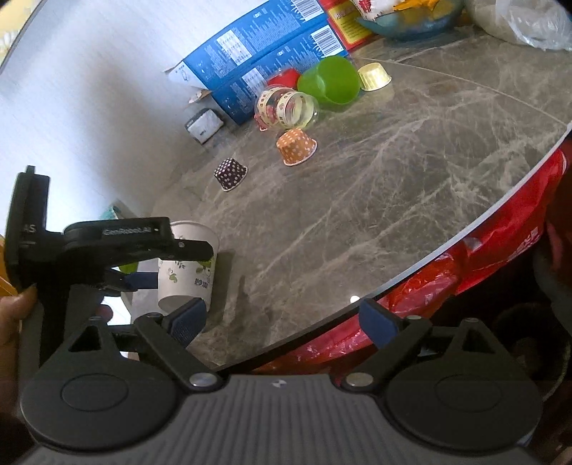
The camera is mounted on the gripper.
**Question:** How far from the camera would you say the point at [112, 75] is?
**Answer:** 22.6 in

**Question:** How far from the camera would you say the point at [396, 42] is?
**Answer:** 15.4 in

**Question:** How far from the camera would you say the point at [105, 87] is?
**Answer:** 23.2 in

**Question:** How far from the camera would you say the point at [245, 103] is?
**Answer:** 20.7 in

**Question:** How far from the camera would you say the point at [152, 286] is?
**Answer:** 10.5 in

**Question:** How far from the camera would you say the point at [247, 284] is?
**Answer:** 9.5 in

